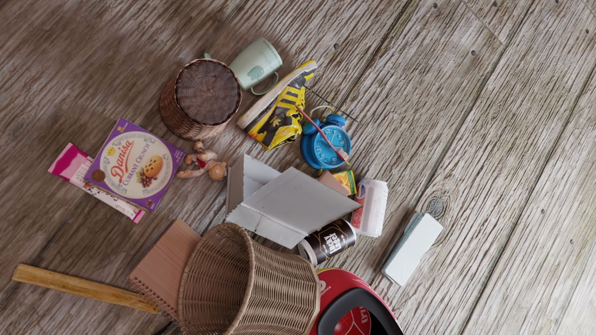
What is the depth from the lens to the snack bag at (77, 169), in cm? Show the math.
Edges: (58, 155), (143, 216)
Physical span parallel to the image plane ≈ 20.9 cm
Apparent span = √((143 − 58)² + (216 − 155)²) = 105 px
Focal length ≈ 430 px
Distance = focal length × physical span ÷ apparent span = 430 × 20.9 ÷ 105 = 85.6 cm
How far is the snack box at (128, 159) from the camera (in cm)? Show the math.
Edges: (100, 148), (168, 185)
Physical span parallel to the image plane ≈ 15.5 cm
Apparent span = √((168 − 100)² + (185 − 148)²) = 77 px
Distance = focal length × physical span ÷ apparent span = 430 × 15.5 ÷ 77 = 86.6 cm
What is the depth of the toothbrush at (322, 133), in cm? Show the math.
Edges: (296, 105), (350, 166)
Physical span parallel to the image plane ≈ 18.3 cm
Apparent span = √((350 − 296)² + (166 − 105)²) = 81 px
Distance = focal length × physical span ÷ apparent span = 430 × 18.3 ÷ 81 = 97.1 cm
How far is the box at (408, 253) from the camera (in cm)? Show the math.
Edges: (431, 215), (389, 279)
Physical span parallel to the image plane ≈ 19.9 cm
Apparent span = √((431 − 389)² + (279 − 215)²) = 77 px
Distance = focal length × physical span ÷ apparent span = 430 × 19.9 ÷ 77 = 111.1 cm
